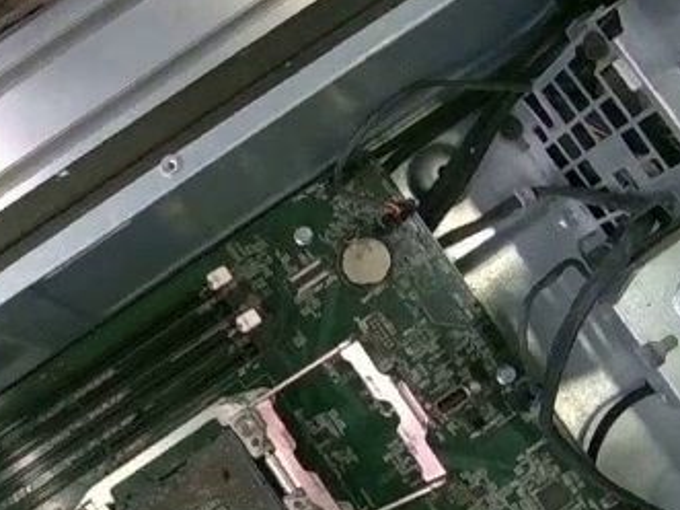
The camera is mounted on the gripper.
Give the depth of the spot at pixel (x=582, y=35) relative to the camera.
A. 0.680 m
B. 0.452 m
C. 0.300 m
C.

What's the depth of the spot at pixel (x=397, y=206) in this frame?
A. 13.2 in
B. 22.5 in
A.

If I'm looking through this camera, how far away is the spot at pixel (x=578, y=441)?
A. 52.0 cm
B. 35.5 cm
B.

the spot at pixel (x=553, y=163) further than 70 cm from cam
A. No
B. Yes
A.

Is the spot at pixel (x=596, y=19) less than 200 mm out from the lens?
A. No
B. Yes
A.

